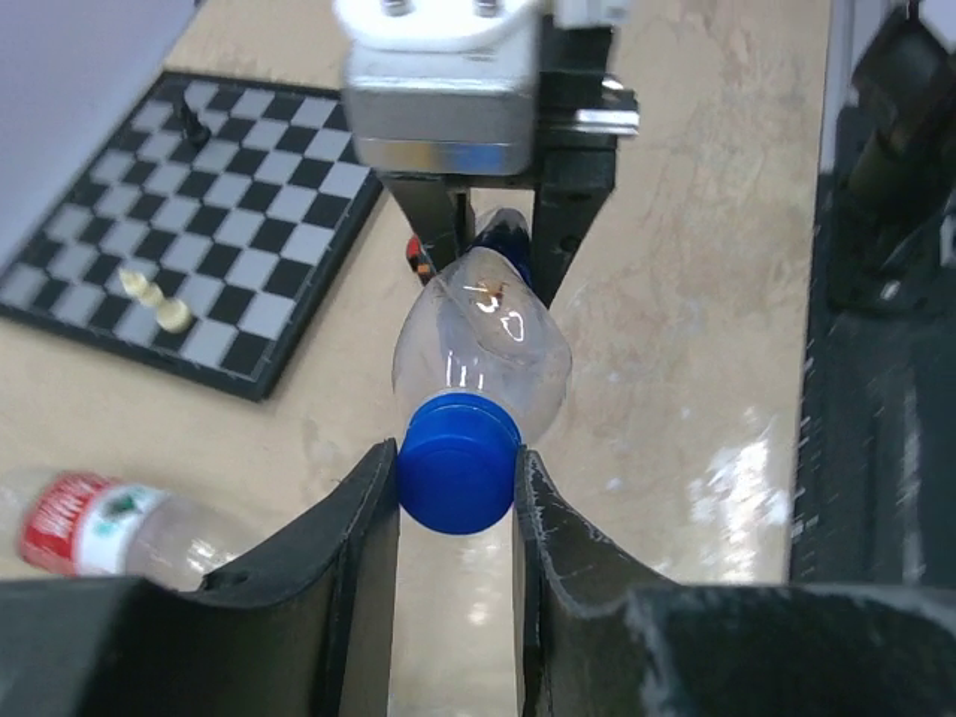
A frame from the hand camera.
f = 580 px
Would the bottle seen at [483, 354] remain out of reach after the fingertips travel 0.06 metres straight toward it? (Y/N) N.
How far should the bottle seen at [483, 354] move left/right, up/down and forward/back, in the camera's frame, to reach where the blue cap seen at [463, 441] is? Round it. Left 0.00 metres; down 0.02 metres; back 0.04 metres.
